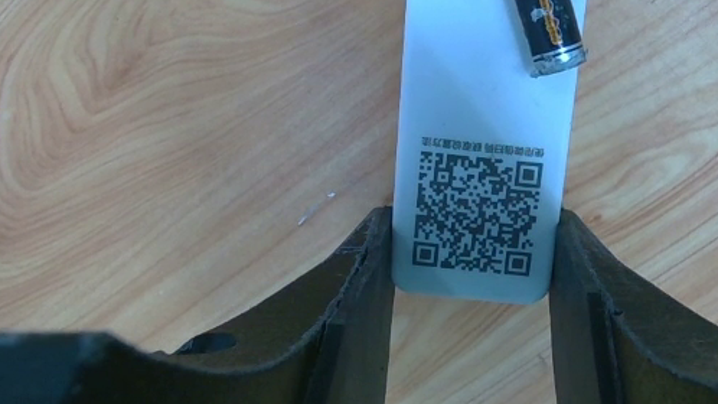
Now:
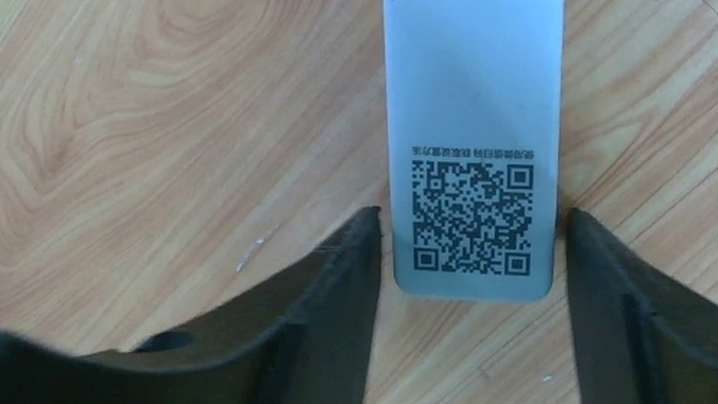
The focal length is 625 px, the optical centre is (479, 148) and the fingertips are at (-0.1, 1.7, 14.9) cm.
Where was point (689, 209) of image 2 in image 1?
out of view
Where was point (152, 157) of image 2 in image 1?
[230, 88]
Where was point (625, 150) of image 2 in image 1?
out of view
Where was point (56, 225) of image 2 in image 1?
[100, 150]
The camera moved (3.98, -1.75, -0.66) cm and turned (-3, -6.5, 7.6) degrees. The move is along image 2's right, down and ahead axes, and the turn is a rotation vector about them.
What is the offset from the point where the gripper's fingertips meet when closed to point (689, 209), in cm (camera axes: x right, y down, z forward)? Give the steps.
Same point in image 1: out of view, so can't triangulate
Depth ~ 14.8 cm
Right of the camera = (x - centre x) * depth / focal length = (689 - 479) * 14.8 / 625 = 5.0 cm
Down from the camera = (y - centre y) * depth / focal length = (209 - 148) * 14.8 / 625 = 1.4 cm
Offset = (right, down, depth) - fingertips = (5.0, 1.4, 14.8) - (-0.1, 1.7, 14.9) = (5.1, -0.3, -0.1) cm
Between the fingers? no
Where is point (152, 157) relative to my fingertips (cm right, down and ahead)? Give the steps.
Same point in image 1: (230, 88)
Lens distortion: small
Without the rotation = (230, 88) rotated by (3, 6.5, -7.6) degrees = (300, 86)
Shift in x = 300 - 152 = 148 px
Pixels from centre = 300 - 479 = -179 px
Depth = (focal length * move right - pixels from centre * move ahead) / shift = (625 * 3.98 - (-179) * (-0.66)) / 148 = (2487.5 - 118.14) / 148 = 2369.36 / 148 = 16.0 cm
Right of the camera = (x - centre x) * depth / focal length = (152 - 479) * 16.0 / 625 = -8.4 cm
Down from the camera = (y - centre y) * depth / focal length = (157 - 148) * 16.0 / 625 = 0.2 cm
Offset = (right, down, depth) - fingertips = (-8.4, 0.2, 16.0) - (-0.1, 1.7, 14.9) = (-8.3, -1.5, 1.1) cm
Between the fingers? no
